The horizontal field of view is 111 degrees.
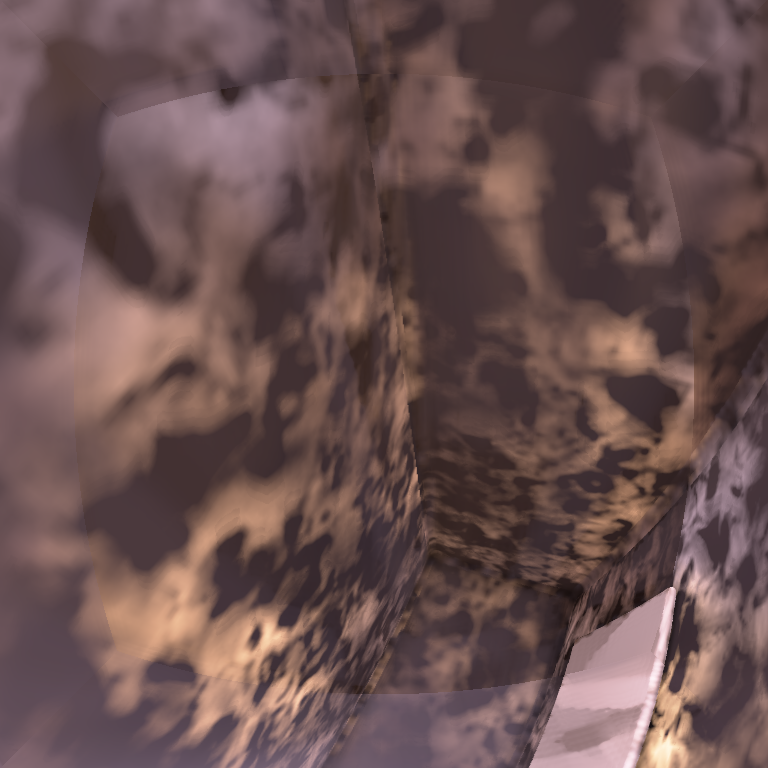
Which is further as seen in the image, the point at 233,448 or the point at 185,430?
the point at 233,448

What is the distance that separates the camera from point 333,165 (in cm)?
14.3

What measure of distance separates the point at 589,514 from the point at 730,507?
166 mm

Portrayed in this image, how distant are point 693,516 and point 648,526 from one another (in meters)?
0.088

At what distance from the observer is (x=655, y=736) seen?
114 millimetres

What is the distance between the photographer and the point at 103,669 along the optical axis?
8.0 cm

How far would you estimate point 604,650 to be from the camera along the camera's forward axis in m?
0.238

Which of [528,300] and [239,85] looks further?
[528,300]

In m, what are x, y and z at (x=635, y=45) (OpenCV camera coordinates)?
(0.096, -0.129, 0.089)

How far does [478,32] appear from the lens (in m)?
0.113

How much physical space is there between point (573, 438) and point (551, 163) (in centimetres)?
18.5

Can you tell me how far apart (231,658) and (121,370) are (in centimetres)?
14.5

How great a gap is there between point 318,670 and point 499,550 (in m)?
0.272

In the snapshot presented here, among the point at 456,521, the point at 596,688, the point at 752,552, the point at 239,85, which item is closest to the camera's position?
the point at 239,85

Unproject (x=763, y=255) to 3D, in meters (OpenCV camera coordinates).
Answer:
(0.174, -0.059, 0.114)

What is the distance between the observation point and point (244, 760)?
16.3 centimetres

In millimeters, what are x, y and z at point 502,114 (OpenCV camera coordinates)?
(51, -115, 136)

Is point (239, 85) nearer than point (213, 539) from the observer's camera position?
Yes

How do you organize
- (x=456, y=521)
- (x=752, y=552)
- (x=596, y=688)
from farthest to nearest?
1. (x=456, y=521)
2. (x=596, y=688)
3. (x=752, y=552)

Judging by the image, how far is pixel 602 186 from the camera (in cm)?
13.9

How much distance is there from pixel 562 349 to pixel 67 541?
237 mm

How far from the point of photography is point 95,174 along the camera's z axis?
63 millimetres

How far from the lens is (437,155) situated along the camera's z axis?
0.536 feet
